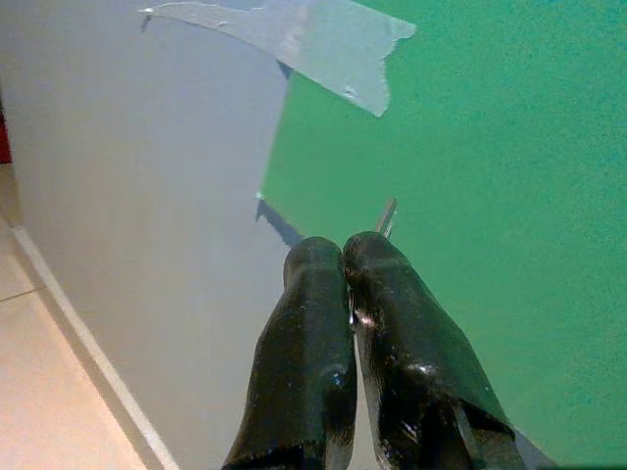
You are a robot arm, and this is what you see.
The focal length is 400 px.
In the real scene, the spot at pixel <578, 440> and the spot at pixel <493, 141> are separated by 128 mm, point to point.
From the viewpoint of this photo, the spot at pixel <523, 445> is 182 mm away.
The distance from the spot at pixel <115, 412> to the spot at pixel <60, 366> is 201 mm.
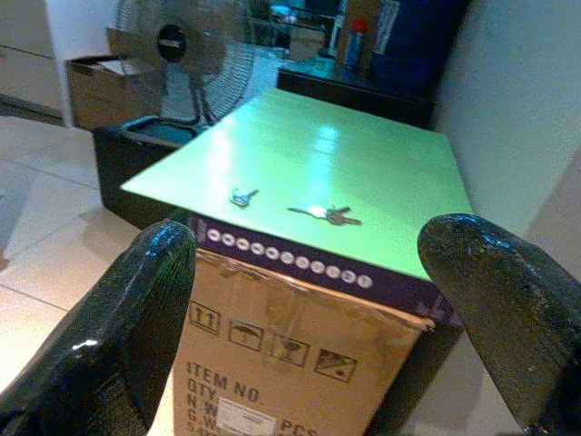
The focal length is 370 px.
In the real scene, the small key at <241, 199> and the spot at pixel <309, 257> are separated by 114 mm, point to point.
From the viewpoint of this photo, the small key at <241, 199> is 454 mm away.
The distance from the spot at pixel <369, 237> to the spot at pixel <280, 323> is 152 mm.
